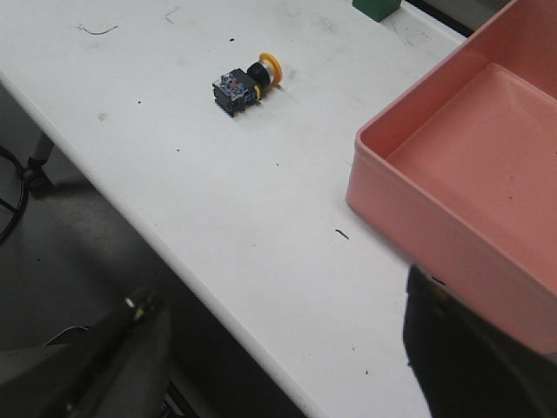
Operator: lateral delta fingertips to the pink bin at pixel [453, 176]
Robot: Roughly 18 cm right for the pink bin.
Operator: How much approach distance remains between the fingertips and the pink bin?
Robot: 34 cm along the approach axis.
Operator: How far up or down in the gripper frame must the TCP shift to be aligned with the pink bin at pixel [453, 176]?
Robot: It's 7 cm down in the gripper's frame.
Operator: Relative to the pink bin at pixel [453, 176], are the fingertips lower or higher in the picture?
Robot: In the picture, the fingertips appear lower than the pink bin at pixel [453, 176].
